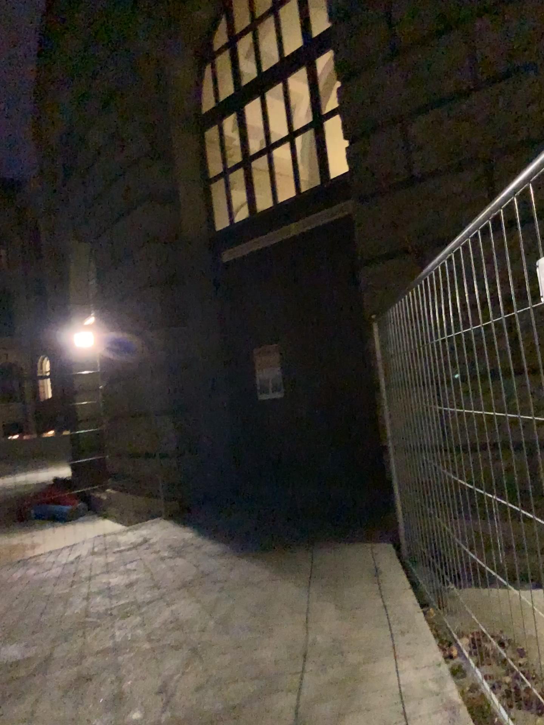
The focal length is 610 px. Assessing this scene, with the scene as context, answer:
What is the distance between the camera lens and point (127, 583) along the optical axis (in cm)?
441

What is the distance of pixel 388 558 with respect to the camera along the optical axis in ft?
13.8

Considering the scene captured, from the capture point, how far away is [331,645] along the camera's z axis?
3023 mm

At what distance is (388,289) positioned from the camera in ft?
15.5

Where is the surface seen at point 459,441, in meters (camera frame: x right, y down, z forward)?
(0.72, 0.34, 2.33)

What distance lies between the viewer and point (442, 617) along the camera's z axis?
9.53 ft

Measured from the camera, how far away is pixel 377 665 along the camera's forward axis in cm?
277

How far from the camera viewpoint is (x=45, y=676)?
307 centimetres

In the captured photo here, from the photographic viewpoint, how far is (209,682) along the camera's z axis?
279cm

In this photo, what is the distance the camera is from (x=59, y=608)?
4082 mm

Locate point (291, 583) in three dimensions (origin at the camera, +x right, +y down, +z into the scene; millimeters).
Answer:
(138, 1493, 3947)

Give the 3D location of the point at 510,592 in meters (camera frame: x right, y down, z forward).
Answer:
(0.78, 0.77, 1.97)

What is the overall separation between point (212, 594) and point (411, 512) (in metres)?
1.39

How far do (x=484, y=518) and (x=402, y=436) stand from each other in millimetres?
1712
